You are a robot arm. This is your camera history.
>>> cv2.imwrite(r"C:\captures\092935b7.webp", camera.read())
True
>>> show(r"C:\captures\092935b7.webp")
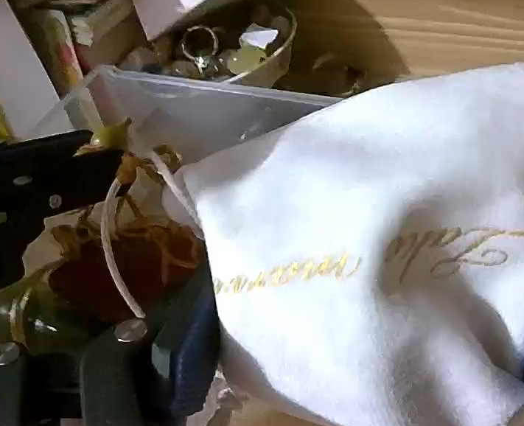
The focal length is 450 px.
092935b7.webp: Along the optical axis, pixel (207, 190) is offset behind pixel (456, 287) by 0.03 metres.
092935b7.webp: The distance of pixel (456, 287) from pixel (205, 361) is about 0.05 metres.
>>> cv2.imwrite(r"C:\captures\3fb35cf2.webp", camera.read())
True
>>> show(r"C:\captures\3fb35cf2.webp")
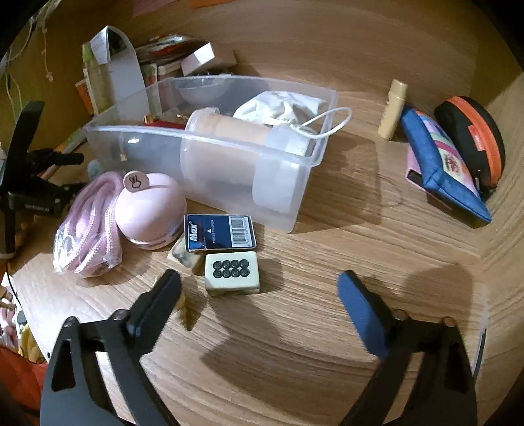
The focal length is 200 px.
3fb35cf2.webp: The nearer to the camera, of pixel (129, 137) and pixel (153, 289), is pixel (153, 289).
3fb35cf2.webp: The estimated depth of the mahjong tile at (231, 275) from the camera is 0.12 metres.
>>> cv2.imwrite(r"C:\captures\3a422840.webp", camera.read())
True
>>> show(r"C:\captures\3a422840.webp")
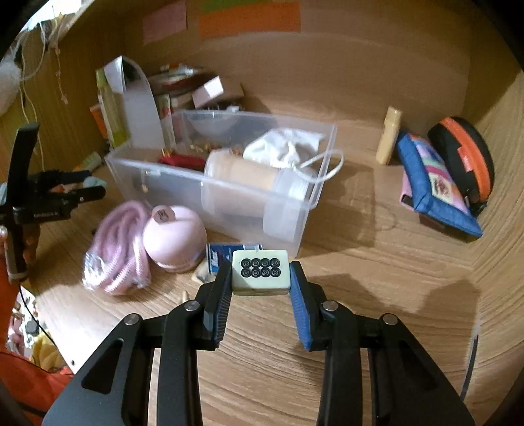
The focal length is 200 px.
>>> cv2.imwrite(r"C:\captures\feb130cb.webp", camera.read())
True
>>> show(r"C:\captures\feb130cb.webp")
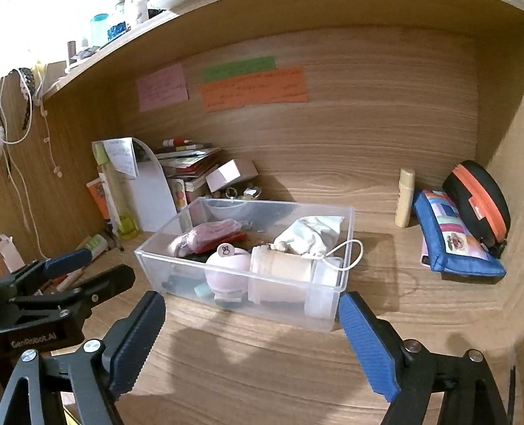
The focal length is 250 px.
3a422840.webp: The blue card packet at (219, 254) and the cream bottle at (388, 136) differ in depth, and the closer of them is the blue card packet.
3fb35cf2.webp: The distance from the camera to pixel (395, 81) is 0.19 metres.
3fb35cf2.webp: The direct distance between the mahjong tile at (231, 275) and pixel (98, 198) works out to 0.16 metres.
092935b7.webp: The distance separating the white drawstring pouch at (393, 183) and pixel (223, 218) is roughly 0.04 metres.
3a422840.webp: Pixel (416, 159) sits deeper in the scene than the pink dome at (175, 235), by 0.04 metres.
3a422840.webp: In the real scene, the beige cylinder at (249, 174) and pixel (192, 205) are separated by 0.06 metres, point to point.
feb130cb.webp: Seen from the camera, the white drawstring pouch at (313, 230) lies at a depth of 0.30 metres.
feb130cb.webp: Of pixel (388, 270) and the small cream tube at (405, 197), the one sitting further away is the small cream tube at (405, 197).
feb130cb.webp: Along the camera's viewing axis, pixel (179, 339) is 0.25 metres out.
